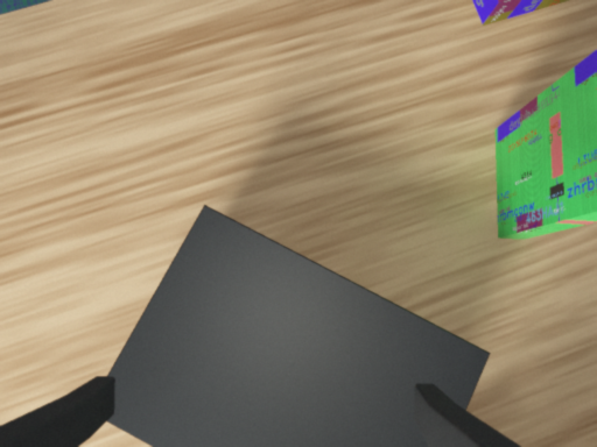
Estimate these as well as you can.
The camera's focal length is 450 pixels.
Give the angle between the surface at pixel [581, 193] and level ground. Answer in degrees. 90 deg
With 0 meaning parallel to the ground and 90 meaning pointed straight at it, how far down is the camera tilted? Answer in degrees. 81 deg
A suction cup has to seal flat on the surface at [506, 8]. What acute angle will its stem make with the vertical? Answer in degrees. 90 deg
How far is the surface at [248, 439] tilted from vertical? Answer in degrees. 90 deg
